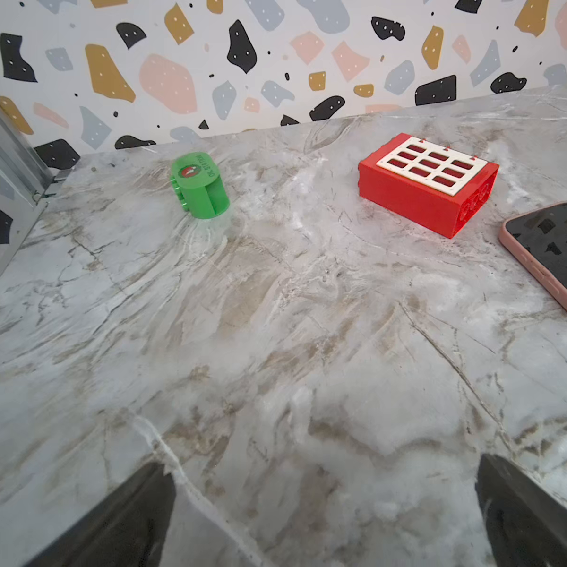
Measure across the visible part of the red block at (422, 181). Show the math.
Actual size ≈ 6.8 cm
Edge pixels: (409, 219), (436, 144)
Size in pixels = √((436 − 409)² + (219 − 144)²) = 80 px
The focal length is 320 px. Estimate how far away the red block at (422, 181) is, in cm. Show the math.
Depth = focal length × actual size ÷ size in pixels = 320 × 6.8 ÷ 80 = 27.2 cm
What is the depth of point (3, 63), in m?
0.328
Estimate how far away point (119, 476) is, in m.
0.166
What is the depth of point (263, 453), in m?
0.168
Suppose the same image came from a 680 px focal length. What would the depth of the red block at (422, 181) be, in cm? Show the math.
Depth = focal length × actual size ÷ size in pixels = 680 × 6.8 ÷ 80 = 57.8 cm
